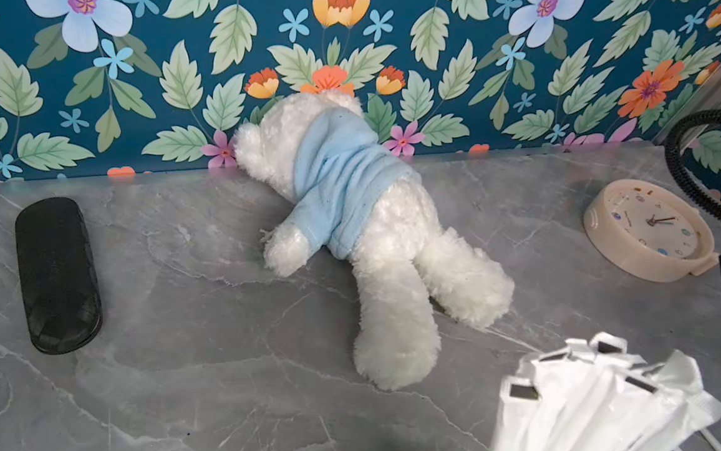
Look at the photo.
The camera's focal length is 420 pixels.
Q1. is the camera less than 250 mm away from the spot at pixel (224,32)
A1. no

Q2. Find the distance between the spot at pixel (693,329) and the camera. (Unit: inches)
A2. 20.4

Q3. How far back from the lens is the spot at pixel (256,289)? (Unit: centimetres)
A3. 41.5

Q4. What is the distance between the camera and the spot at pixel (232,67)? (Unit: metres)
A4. 0.437

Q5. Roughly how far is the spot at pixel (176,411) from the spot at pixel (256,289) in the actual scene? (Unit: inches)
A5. 5.2

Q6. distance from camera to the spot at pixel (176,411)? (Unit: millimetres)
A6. 323

